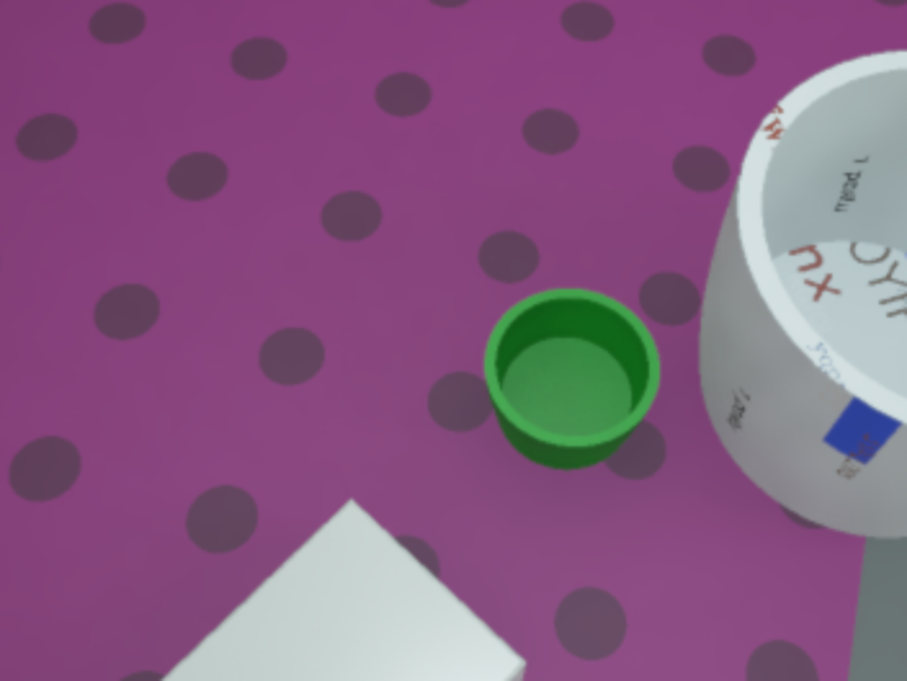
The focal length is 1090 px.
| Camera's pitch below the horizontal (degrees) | 62 |
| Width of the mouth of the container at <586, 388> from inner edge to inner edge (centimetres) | 3.4 |
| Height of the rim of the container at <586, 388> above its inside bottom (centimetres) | 1.6 |
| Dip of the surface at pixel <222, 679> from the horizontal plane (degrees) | 0 |
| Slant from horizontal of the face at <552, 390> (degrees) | 0 |
